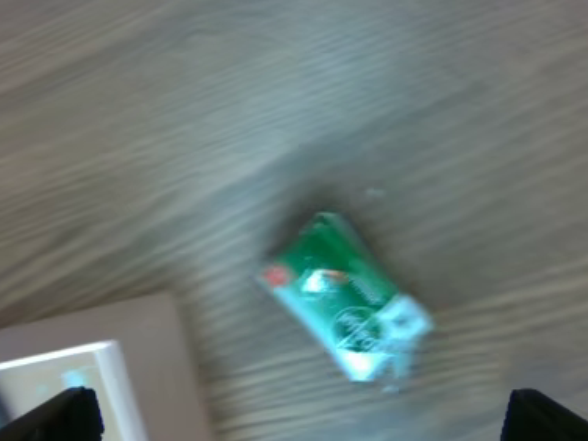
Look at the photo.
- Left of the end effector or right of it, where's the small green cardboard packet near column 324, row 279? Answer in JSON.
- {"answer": "right"}
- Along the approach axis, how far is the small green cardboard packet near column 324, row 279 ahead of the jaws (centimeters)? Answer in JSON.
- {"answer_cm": 17.5}
